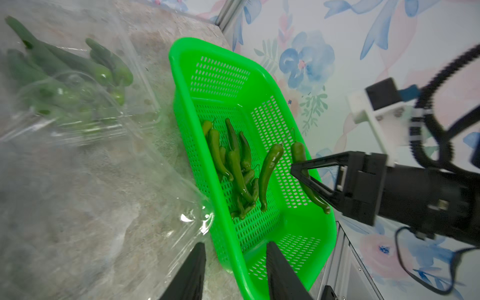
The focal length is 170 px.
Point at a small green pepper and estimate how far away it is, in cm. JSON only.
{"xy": [214, 135], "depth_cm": 30.3}
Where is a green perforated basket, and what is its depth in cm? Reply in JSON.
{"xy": [225, 86], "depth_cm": 37.0}
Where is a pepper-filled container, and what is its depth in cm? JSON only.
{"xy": [69, 66], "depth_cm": 19.3}
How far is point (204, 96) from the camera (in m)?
0.35
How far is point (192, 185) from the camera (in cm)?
27.5
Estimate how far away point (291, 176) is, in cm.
38.4
